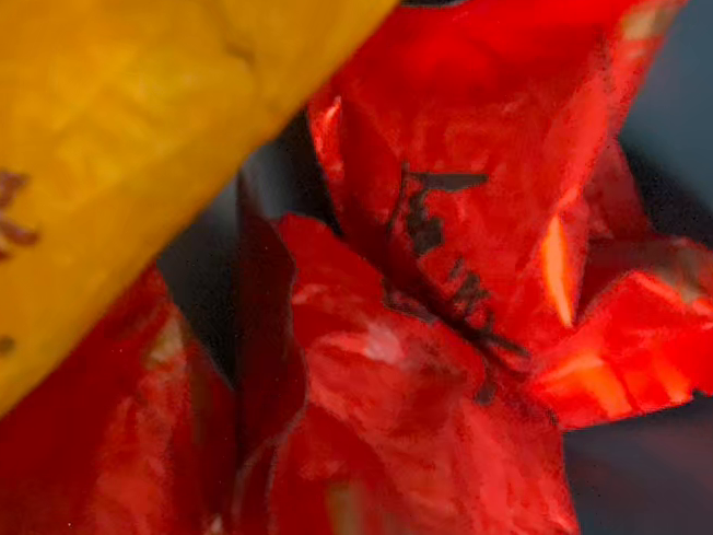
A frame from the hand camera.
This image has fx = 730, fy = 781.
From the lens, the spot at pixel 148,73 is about 6 cm away.
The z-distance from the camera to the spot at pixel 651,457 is 14 cm.
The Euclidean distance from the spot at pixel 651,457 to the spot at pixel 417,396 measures 6 cm.
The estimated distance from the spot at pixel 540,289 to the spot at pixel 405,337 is 2 cm.
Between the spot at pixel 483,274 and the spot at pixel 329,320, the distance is 3 cm.
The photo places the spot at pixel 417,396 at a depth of 10 cm.
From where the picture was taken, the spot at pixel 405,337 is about 11 cm away.
